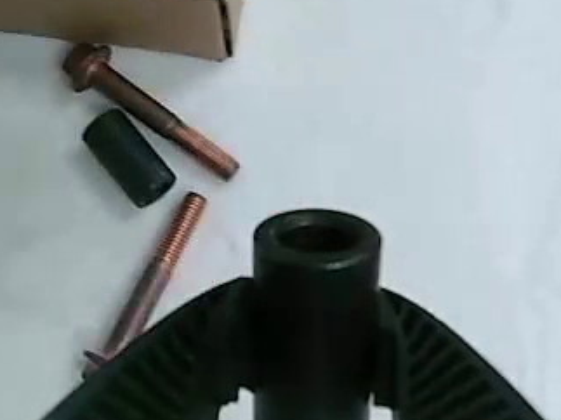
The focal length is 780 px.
Question: Does the surface at column 202, row 240 lie beyond 600 millimeters of the camera? True or false?
Answer: False

Question: Camera-to-surface at column 37, row 117 range? Roughly is fine.
Answer: 304 millimeters

Question: The surface at column 488, row 45 closer than 500 millimeters to the lens? True or false?
Answer: True

Question: Estimate the distance between the camera and the surface at column 327, row 37. Roughly is fine.
Answer: 308 millimeters

Question: What is the depth value of the surface at column 445, row 136? Roughly is fine.
Answer: 299 millimeters

Question: Can you tell how far the surface at column 188, row 186 is from the camera? Roughly is fine.
Answer: 297 millimeters

